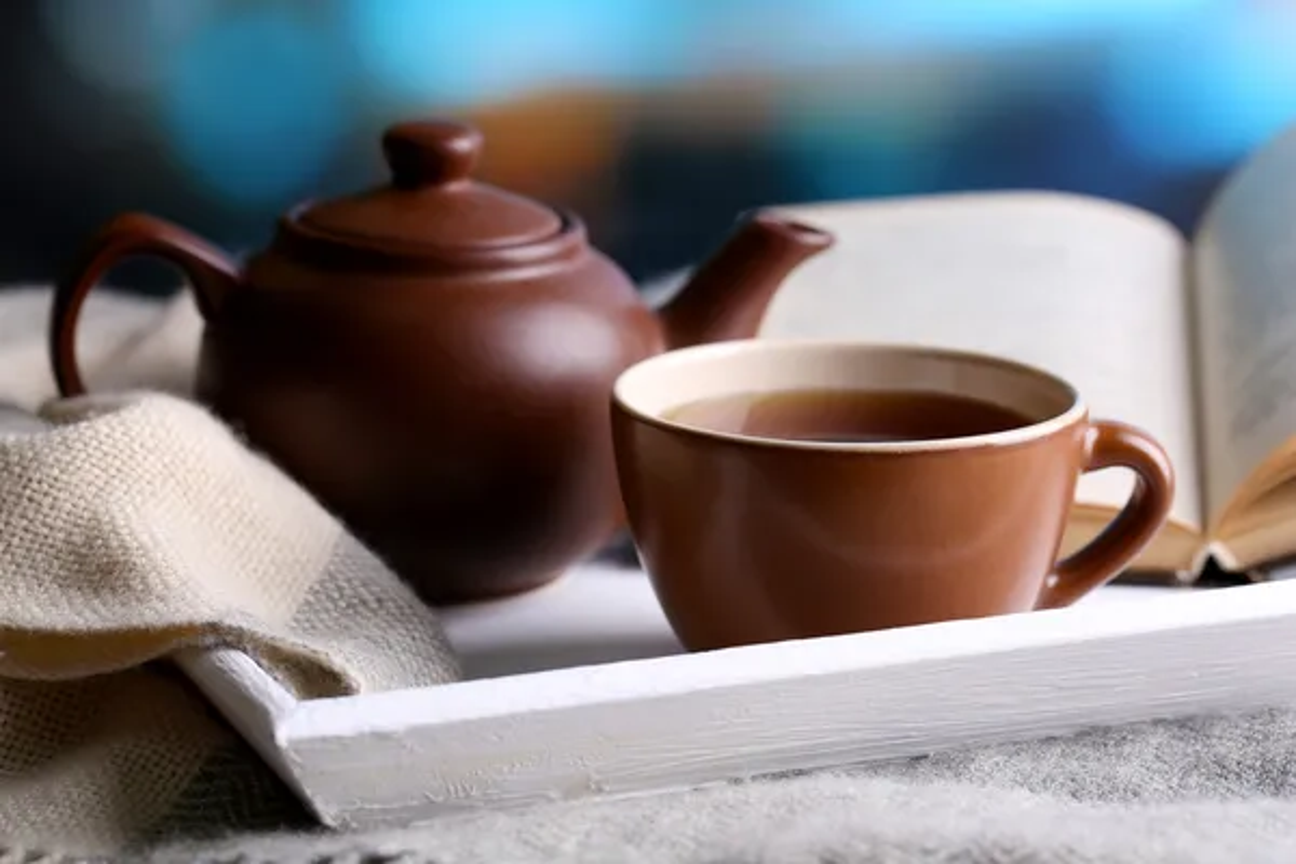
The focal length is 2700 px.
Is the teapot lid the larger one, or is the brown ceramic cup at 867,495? brown ceramic cup
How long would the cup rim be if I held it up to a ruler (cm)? 10.3
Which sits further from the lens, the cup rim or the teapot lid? teapot lid
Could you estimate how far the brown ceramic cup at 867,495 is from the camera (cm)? 57.8
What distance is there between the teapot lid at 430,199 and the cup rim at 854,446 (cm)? 14.6
